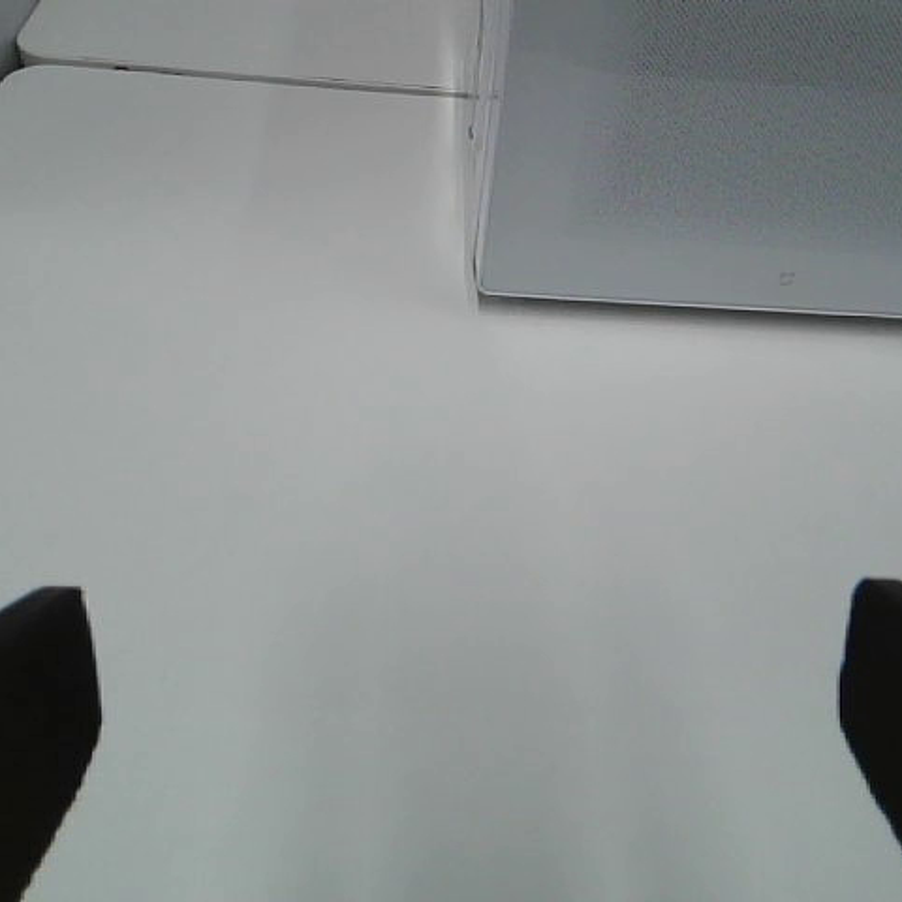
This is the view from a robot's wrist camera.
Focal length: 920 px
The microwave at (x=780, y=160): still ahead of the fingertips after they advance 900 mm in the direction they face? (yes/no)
No
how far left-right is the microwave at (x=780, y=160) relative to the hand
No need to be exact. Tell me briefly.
For the microwave at (x=780, y=160): 154 mm right.
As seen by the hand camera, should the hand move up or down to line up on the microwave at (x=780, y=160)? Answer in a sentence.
Nudge it up.
